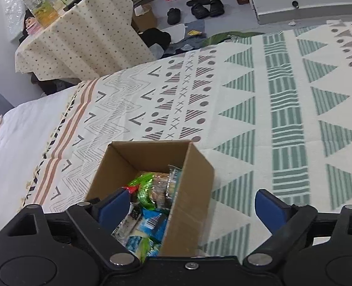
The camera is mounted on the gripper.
**Question:** Depth reading at the open cardboard box located at column 194, row 182 in cm?
**Answer:** The image puts the open cardboard box located at column 194, row 182 at a depth of 29.0 cm.

**Question:** Which one is less deep in the scene, the dotted cloth located at column 82, row 35 or the patterned bed cover located at column 295, row 123?
**Answer:** Of the dotted cloth located at column 82, row 35 and the patterned bed cover located at column 295, row 123, the shallower in depth is the patterned bed cover.

**Question:** how far is it the open cardboard box located at column 194, row 182 to the dotted cloth located at column 82, row 35
Use cm.
**Answer:** The segment joining the open cardboard box located at column 194, row 182 and the dotted cloth located at column 82, row 35 has a length of 76.6 cm.

**Question:** How much is the distance from the patterned bed cover located at column 295, row 123 to the surface at column 313, row 93 in cm?
**Answer:** The direct distance between the patterned bed cover located at column 295, row 123 and the surface at column 313, row 93 works out to 7.7 cm.

**Question:** Find the distance between the surface at column 195, row 247 and the camera. Use cm.
**Answer:** The surface at column 195, row 247 lies at roughly 28.3 cm from the camera.

**Question:** checking depth order, the surface at column 153, row 108 or the surface at column 1, row 117 nearer the camera?
**Answer:** Between the surface at column 153, row 108 and the surface at column 1, row 117, the lens is nearest to the surface at column 153, row 108.

**Question:** Camera-to-surface at column 131, row 112 range in cm?
**Answer:** From the viewpoint of this photo, the surface at column 131, row 112 is 57.6 cm away.

**Question:** Looking at this photo, is the surface at column 189, row 5 or the surface at column 170, row 66 farther from where the picture was taken?
**Answer:** Ranking the surface at column 189, row 5 and the surface at column 170, row 66 by depth, the farther comes out as the surface at column 189, row 5.

